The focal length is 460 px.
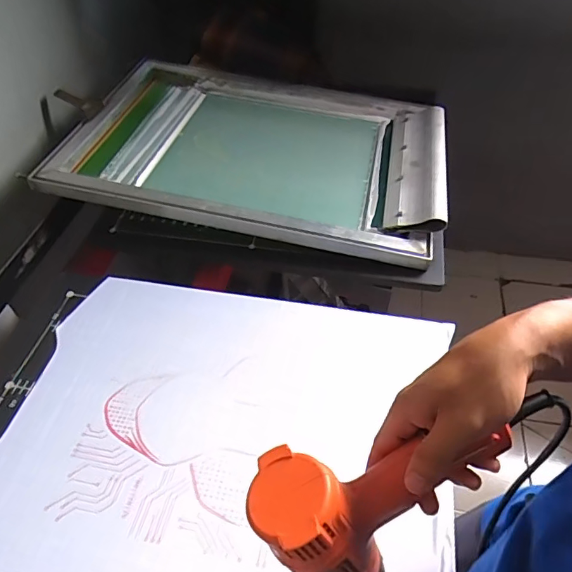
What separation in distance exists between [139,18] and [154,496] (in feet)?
4.050

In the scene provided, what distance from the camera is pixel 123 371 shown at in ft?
2.041

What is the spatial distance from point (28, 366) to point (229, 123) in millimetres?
604

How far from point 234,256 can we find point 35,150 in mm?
522

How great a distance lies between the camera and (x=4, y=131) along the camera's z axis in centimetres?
99.4

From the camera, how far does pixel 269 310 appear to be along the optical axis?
692 millimetres

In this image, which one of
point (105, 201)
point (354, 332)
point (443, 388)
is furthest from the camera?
point (105, 201)

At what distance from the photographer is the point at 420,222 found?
739 millimetres

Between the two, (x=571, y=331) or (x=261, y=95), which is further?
(x=261, y=95)

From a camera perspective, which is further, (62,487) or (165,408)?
(165,408)

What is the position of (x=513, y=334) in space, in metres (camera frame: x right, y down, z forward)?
(0.151, 0.032, 0.308)

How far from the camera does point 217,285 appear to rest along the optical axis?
0.811 meters

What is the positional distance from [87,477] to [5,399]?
0.559 ft

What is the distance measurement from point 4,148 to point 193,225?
0.521 meters

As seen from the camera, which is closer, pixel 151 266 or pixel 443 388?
pixel 443 388

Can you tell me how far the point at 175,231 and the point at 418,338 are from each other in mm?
437

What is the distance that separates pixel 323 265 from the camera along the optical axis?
0.752 meters

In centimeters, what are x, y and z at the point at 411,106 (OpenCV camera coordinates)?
(27.4, -39.3, 101.4)

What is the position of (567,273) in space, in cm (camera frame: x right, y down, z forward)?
(128.7, -5.6, 211.3)

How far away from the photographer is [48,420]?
0.578 meters

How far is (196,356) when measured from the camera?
25.28 inches

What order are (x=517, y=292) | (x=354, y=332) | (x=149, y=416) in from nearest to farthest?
(x=149, y=416) → (x=354, y=332) → (x=517, y=292)

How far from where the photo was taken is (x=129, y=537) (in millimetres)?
487
